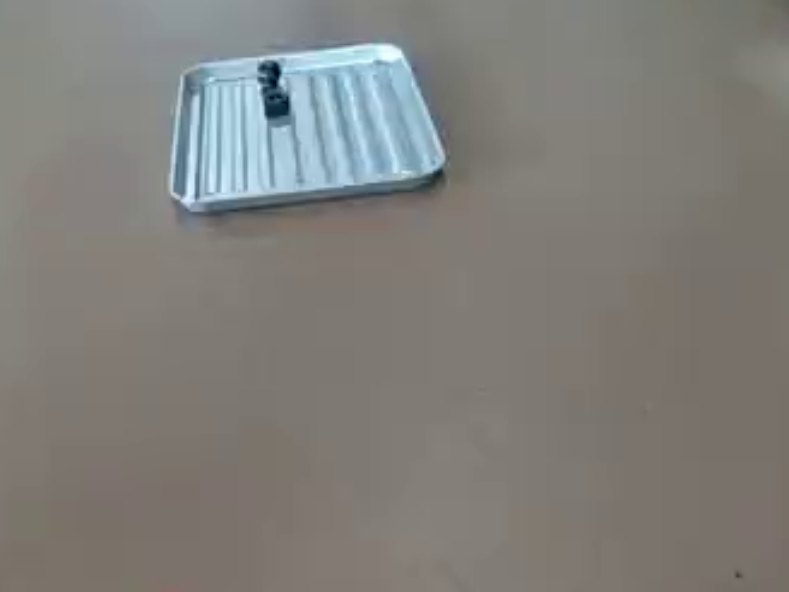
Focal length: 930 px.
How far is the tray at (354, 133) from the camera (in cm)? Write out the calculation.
Physical size ≈ 20.1 cm
Edges: (173, 141), (429, 112)
Size in the image = √((429 − 173)² + (141 − 112)²) = 258 px
Distance from the camera = focal length × physical size ÷ size in the image = 930 × 20.1 ÷ 258 = 72.5 cm
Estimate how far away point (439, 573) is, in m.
0.402
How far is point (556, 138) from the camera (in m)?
0.699
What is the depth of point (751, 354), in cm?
49.2
